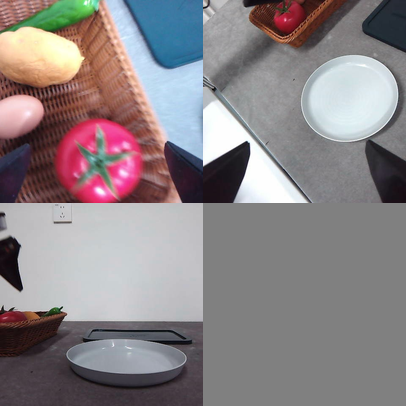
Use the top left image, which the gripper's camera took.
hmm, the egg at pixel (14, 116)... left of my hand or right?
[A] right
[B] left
B
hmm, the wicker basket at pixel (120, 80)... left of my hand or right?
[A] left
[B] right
B
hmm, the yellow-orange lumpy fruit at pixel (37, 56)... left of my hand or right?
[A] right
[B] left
B
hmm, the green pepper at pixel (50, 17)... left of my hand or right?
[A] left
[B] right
A
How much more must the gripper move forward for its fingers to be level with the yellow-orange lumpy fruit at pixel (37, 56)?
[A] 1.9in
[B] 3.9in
B
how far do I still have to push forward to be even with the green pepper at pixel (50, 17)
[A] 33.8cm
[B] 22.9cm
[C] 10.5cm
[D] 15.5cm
D
